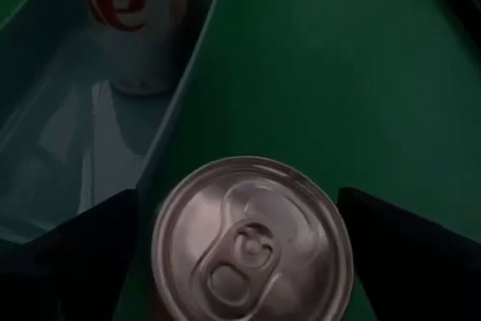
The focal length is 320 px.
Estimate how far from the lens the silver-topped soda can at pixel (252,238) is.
8.6 centimeters

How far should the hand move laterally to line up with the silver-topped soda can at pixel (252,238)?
right: 0.4 centimeters

